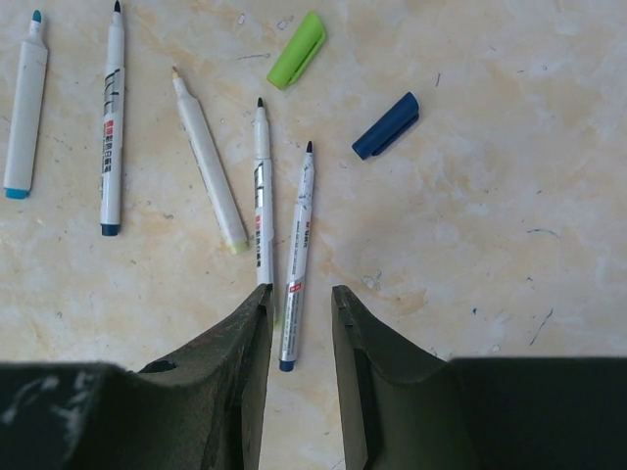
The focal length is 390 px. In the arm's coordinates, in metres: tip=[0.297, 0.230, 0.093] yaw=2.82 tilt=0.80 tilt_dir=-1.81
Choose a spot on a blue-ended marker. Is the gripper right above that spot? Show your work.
Blue-ended marker: at (33, 53)
Spot straight below the gripper: (316, 261)
Offset right in the image ~ -0.166 m
Offset up in the image ~ 0.120 m
Image right, in the arm's axes = (cos(yaw), sin(yaw)) = (cos(2.82), sin(2.82)) = (-0.949, 0.316)
Image up, in the arm's axes = (-sin(yaw), cos(yaw)) = (-0.316, -0.949)
Move = offset right * image right + offset up * image up = -0.166 * (-0.949, 0.316) + 0.120 * (-0.316, -0.949) = (0.120, -0.166) m
Goal = tip + move = (0.297, 0.230) + (0.120, -0.166) = (0.417, 0.064) m
Distance to move = sqrt(0.120**2 + (-0.166)**2) = 0.205 m
Lined up (within 0.02 m)? 0.205 >= 0.02, so no
